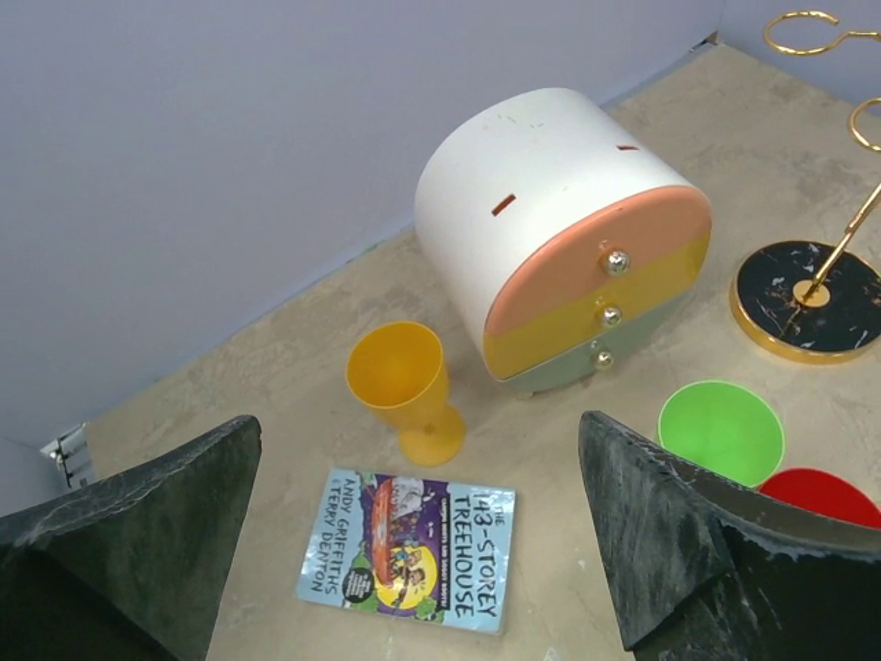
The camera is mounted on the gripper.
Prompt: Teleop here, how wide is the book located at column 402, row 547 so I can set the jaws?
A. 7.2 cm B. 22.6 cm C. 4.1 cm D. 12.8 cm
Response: D.

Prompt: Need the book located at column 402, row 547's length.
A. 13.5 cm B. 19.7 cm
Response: B.

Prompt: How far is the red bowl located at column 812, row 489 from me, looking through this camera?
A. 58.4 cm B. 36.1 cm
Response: B.

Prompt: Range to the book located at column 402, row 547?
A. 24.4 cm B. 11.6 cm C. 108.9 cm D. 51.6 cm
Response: D.

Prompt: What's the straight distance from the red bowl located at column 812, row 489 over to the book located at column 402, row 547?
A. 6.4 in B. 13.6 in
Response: B.

